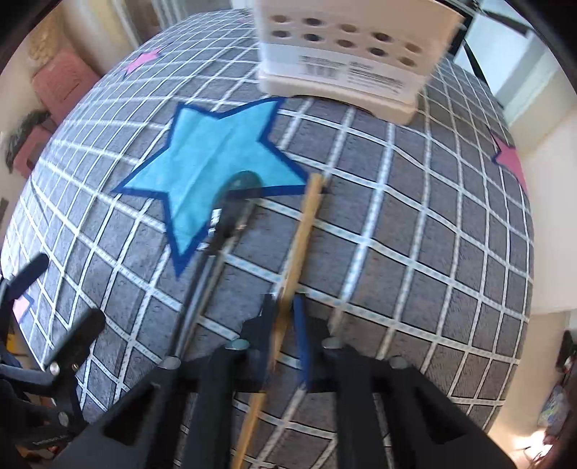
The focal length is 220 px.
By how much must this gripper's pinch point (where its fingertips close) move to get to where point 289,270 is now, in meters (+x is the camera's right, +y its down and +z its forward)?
(0.003, -0.022, 0.000)

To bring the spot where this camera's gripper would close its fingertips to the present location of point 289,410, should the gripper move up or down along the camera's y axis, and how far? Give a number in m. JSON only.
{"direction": "down", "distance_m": 0.064}

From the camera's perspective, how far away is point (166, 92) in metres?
0.18

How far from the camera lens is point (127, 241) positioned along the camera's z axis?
140 mm

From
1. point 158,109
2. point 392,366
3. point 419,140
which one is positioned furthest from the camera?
point 158,109

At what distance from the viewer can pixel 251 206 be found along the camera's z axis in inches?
5.63

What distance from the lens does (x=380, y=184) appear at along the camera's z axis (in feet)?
0.47

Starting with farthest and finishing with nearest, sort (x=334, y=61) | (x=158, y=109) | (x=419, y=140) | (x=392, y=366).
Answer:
(x=158, y=109)
(x=419, y=140)
(x=334, y=61)
(x=392, y=366)

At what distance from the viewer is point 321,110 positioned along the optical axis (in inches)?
6.45

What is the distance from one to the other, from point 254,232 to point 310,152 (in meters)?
0.07

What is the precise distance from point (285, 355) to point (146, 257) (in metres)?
0.11

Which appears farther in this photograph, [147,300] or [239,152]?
[239,152]

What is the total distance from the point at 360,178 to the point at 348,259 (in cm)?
6.0

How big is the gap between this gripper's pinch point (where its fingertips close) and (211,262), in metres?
0.05

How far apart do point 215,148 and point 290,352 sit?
0.510 feet

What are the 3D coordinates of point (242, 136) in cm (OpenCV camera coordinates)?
(-3.1, -8.7, 15.9)

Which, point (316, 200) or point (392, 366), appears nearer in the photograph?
point (392, 366)

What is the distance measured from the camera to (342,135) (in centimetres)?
15.6

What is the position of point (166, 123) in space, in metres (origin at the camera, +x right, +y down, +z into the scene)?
(-0.113, -0.120, 0.169)

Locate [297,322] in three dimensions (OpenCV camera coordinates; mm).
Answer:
(7, 35, 98)

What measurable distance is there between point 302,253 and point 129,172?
166 mm

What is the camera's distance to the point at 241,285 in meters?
0.13

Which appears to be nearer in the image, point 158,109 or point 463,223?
point 463,223

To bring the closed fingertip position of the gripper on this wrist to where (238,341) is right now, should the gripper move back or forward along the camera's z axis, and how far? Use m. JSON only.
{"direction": "back", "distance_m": 0.048}

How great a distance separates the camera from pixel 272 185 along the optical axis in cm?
14.6

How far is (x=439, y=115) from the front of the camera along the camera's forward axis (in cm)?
16.9

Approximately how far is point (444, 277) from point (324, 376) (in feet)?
0.39
